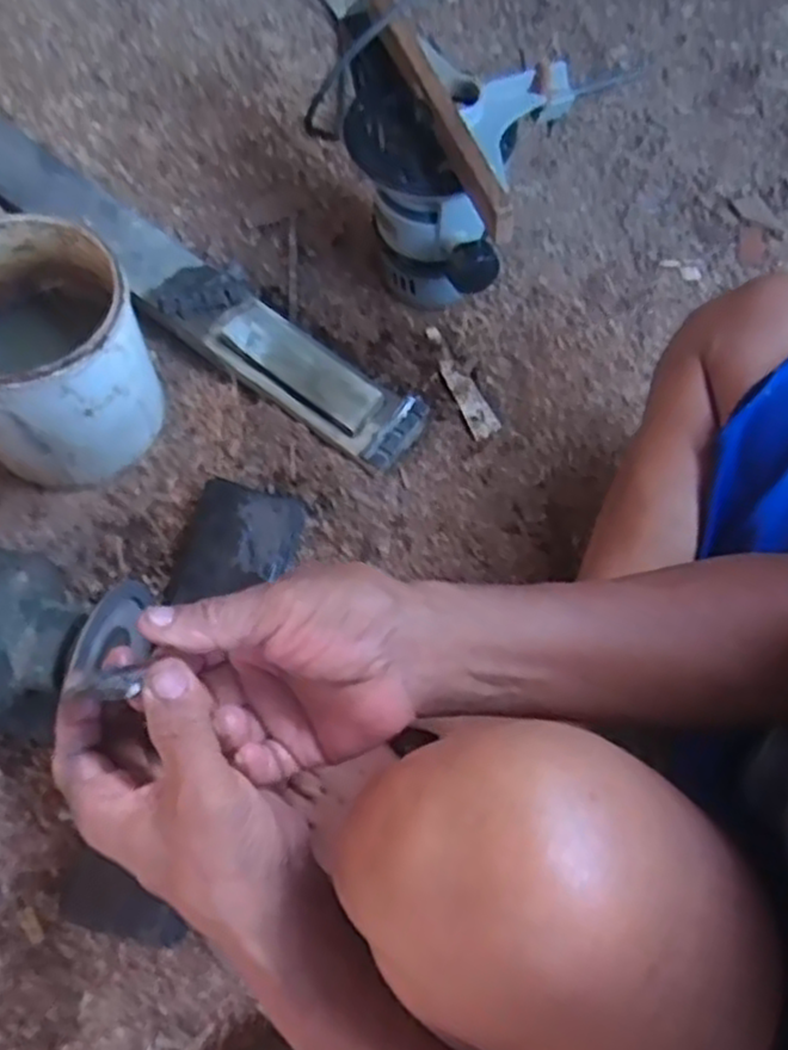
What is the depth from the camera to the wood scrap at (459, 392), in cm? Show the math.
Edge pixels: (425, 329), (492, 437)
Real size across the view ≈ 13.4 cm
Size in pixels = sqrt((492 - 425)^2 + (437 - 329)^2) = 127 px
Focal length ≈ 820 px
Distance = focal length * real size / size in pixels = 820 * 13.4 / 127 = 86.5 cm
